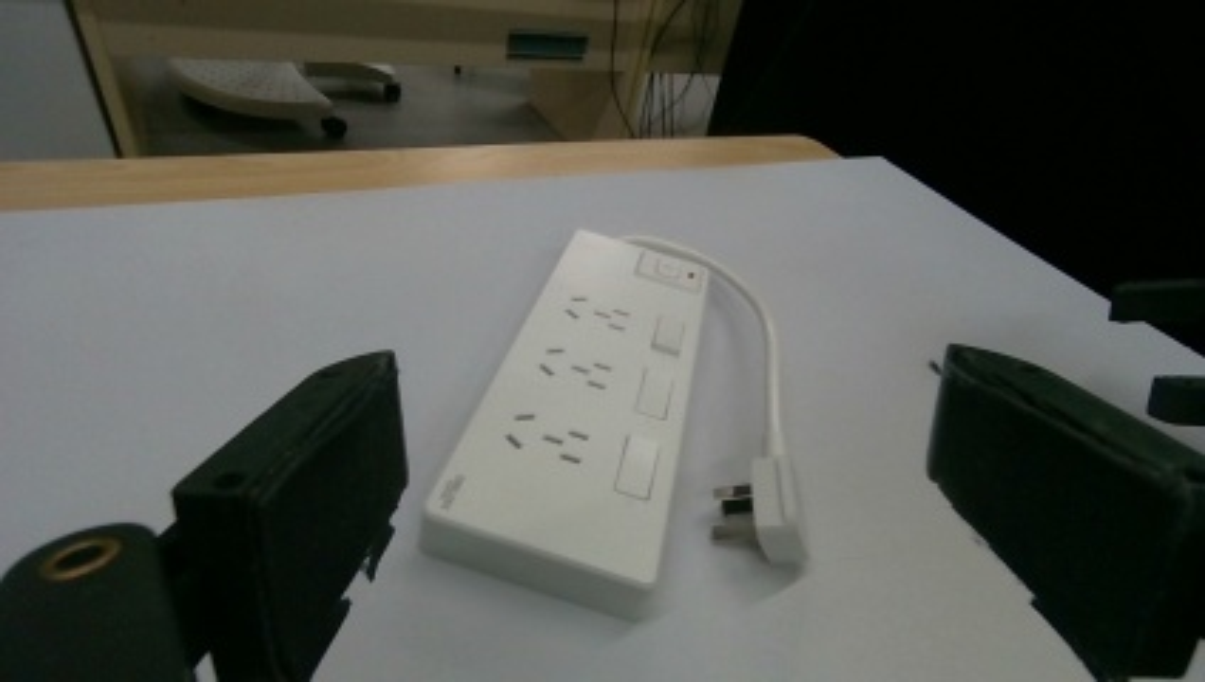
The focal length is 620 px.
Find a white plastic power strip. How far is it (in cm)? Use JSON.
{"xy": [547, 512], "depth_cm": 22.3}
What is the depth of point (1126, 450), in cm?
6.5
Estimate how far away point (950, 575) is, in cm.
27.0
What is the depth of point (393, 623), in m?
0.206
